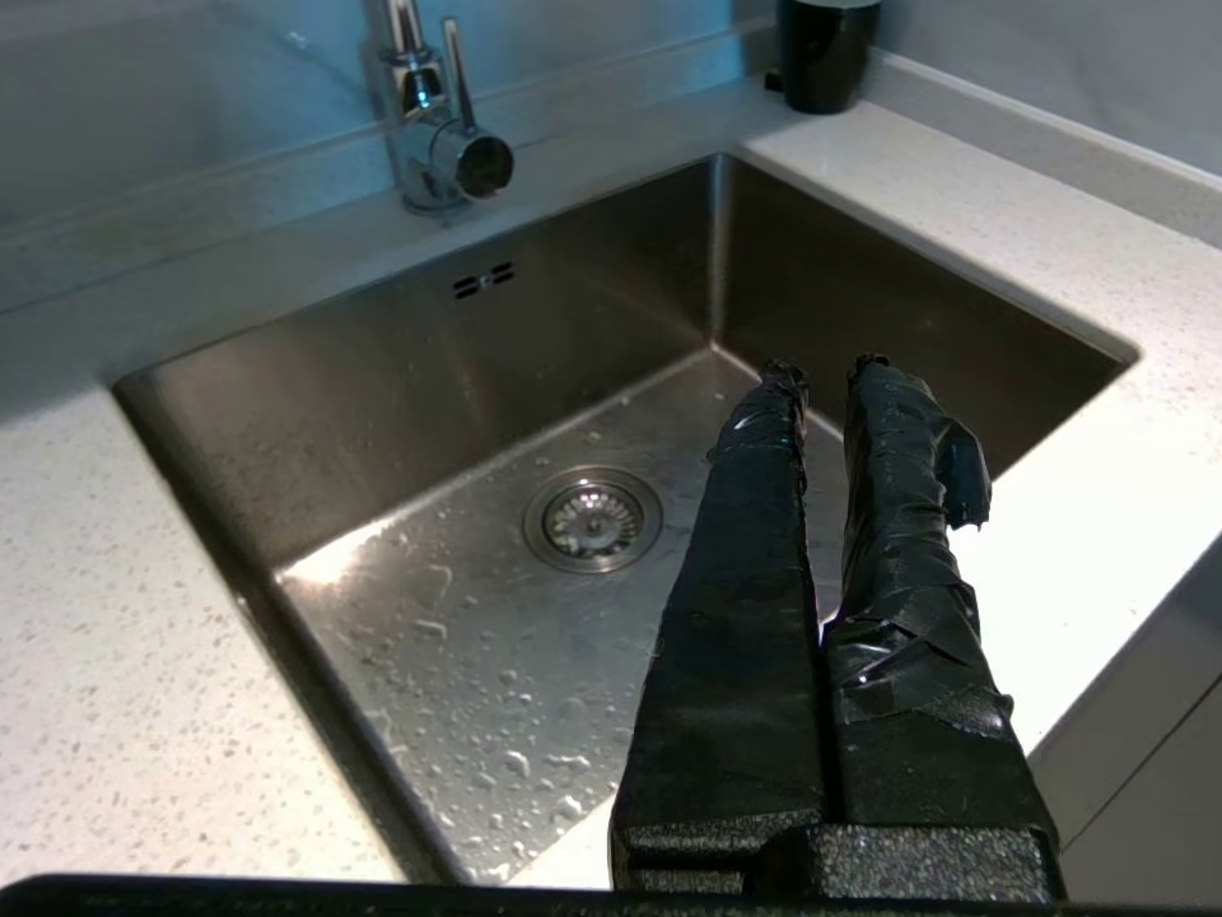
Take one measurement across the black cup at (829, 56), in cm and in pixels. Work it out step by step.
True size: about 7.7 cm
Edges: (780, 56), (868, 56)
Size in the image = 868 - 780 = 88 px
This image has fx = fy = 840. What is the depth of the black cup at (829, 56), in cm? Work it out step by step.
Distance = focal length * true size / size in the image = 840 * 7.7 / 88 = 73.5 cm
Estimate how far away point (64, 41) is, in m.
0.470
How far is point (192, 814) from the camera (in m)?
0.302
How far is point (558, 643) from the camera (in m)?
0.596
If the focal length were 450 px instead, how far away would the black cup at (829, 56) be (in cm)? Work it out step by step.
Distance = focal length * true size / size in the image = 450 * 7.7 / 88 = 39.4 cm
